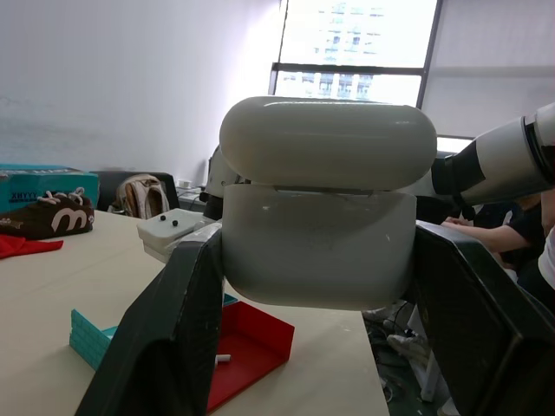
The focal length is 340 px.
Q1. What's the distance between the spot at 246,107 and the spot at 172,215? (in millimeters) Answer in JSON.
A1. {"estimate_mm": 273}

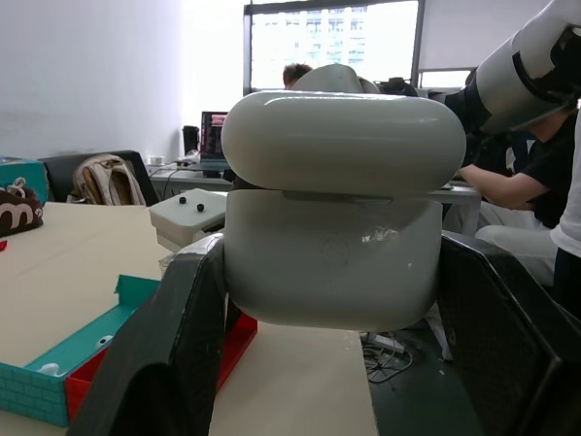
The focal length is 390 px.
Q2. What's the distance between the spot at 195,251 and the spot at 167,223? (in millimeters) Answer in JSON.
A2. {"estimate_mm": 183}

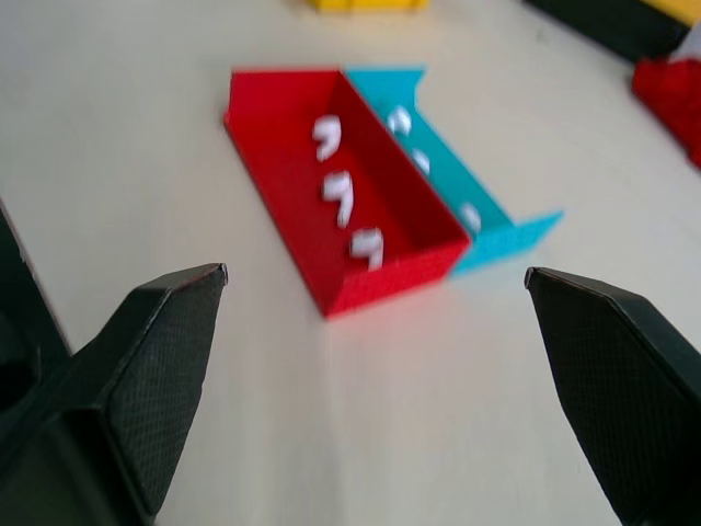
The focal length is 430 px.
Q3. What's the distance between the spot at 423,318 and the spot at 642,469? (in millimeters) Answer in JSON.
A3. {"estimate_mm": 149}

